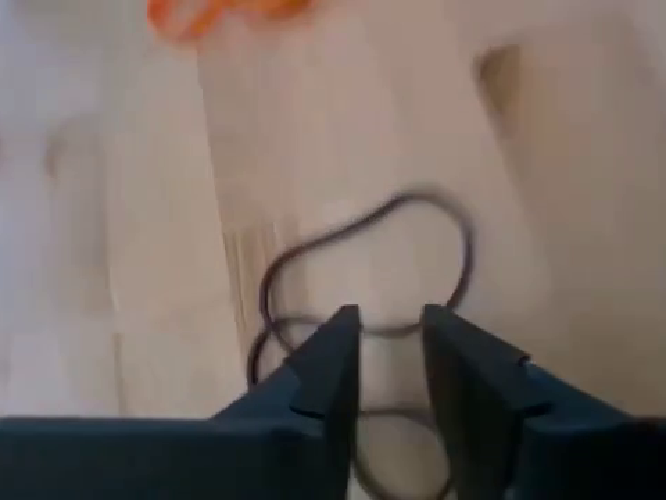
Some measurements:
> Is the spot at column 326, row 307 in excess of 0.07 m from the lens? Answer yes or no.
Yes
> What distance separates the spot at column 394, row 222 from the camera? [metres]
The spot at column 394, row 222 sits about 0.137 m away.
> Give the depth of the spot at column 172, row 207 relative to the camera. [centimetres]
Approximately 16.6 cm.
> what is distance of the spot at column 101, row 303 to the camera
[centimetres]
I'd say 16.4 cm.
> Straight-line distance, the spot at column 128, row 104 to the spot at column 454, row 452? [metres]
About 0.178 m, straight-line.
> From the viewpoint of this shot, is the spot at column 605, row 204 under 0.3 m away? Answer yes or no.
Yes
